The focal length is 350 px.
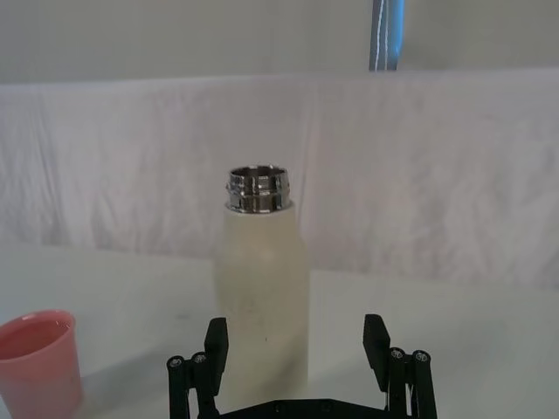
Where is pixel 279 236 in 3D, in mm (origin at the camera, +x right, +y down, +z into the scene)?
(-2, 13, 214)

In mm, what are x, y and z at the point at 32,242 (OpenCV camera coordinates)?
(-563, 62, 767)

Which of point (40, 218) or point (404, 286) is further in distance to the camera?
point (40, 218)

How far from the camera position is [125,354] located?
1.253 feet

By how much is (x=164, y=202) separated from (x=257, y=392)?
0.51 meters

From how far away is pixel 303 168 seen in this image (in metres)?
0.58

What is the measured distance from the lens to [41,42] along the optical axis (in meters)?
0.86

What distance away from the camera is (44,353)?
27.1 cm

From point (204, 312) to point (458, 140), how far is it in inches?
17.71

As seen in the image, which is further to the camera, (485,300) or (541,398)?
(485,300)

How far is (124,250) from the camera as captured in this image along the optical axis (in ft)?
2.35

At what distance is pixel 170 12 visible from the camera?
30.82 inches

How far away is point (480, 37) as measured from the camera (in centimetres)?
67.4

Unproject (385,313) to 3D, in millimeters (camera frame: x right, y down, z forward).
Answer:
(134, 128, 445)

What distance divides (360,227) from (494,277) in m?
0.24

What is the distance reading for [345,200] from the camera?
1.917 ft

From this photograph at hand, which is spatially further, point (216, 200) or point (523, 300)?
point (216, 200)

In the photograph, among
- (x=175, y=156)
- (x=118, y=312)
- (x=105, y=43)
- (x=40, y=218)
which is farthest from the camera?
(x=105, y=43)

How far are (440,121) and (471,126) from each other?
0.147 feet

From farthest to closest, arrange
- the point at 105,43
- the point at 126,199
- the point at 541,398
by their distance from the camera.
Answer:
the point at 105,43
the point at 126,199
the point at 541,398

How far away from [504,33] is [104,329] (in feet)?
2.80

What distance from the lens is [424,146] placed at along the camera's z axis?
21.06 inches

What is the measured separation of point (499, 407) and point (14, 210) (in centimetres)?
91.8
